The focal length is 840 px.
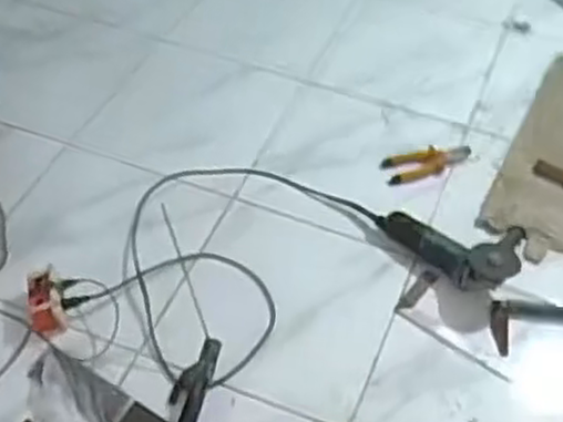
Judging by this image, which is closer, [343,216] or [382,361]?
[382,361]

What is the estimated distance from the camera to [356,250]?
1770 mm

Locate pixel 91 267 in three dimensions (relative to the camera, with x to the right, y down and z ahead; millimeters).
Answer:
(-386, 115, 1713)

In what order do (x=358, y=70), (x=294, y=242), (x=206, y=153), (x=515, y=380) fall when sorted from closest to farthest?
(x=515, y=380) < (x=294, y=242) < (x=206, y=153) < (x=358, y=70)

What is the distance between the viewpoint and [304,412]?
1.508m

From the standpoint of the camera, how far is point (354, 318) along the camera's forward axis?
5.430 ft

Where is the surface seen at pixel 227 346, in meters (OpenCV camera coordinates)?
(-0.102, 0.258, 1.602)

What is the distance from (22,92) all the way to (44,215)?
1.517 ft

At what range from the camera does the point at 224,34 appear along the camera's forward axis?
2.385 meters

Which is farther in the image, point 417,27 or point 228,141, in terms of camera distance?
point 417,27

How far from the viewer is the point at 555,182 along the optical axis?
1875 millimetres

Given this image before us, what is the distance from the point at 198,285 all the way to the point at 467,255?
536mm

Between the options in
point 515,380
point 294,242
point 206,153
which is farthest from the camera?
point 206,153

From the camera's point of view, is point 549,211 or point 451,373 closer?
point 451,373

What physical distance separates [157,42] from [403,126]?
2.515ft

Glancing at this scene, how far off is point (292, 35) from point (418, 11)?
39.5 cm

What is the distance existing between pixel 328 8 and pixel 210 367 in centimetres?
131.3

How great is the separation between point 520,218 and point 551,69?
0.641m

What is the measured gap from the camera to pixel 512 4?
2.432m

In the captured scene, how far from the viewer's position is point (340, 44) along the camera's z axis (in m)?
2.341

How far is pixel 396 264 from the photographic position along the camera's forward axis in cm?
173.3

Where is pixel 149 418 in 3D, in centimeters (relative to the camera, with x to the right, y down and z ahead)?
(-23.8, 37.2, 151.3)

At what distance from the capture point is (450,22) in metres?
2.421
